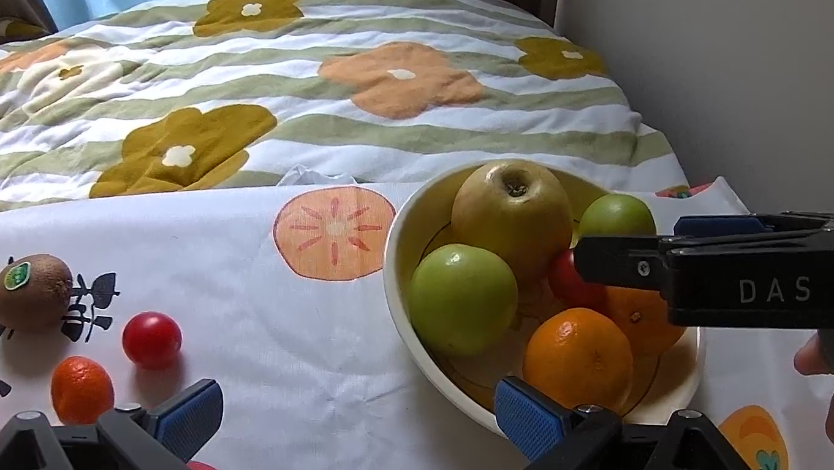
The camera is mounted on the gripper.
depth of the kiwi
Report lengths in centimeters. -> 22.2
how wide would u say the green apple at x=463, y=290 is
Report lengths in centimeters. -> 5.3
Could you figure out which of the flowered quilt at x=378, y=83 and the green apple at x=463, y=290 is farther away? -> flowered quilt
